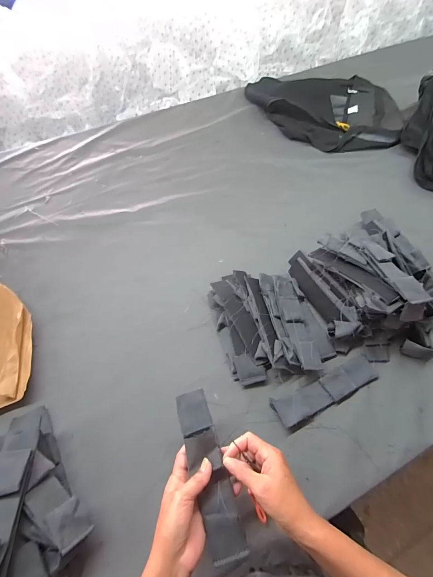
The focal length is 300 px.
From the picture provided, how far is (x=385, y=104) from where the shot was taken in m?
1.085

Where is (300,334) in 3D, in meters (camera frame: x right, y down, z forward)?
(0.159, 0.088, 0.561)

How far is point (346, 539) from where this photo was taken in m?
0.327

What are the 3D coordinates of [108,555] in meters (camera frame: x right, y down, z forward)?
(-0.156, 0.387, 0.431)

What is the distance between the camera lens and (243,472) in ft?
1.178

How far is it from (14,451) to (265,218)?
2.249ft

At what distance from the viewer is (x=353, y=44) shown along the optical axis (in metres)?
1.359

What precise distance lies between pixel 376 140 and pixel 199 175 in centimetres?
58.1

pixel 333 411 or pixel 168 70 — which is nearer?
pixel 333 411

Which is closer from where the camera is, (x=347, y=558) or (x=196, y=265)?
(x=347, y=558)

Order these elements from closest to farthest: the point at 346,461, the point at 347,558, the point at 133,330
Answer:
the point at 347,558 → the point at 346,461 → the point at 133,330

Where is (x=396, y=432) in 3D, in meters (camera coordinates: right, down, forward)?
(0.298, 0.239, 0.488)

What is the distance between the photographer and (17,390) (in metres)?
0.533

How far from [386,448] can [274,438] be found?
0.180 metres

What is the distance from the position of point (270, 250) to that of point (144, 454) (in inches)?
19.66

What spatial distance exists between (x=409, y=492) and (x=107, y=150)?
5.289 ft

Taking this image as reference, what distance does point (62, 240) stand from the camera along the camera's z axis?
733 mm

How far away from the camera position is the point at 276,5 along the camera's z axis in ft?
4.223

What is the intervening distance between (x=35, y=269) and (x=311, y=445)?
69.0 cm

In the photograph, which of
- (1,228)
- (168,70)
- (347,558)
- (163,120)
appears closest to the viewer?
(347,558)

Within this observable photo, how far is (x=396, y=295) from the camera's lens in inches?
19.64

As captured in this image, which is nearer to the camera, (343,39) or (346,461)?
(346,461)

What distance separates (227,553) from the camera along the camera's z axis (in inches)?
14.09
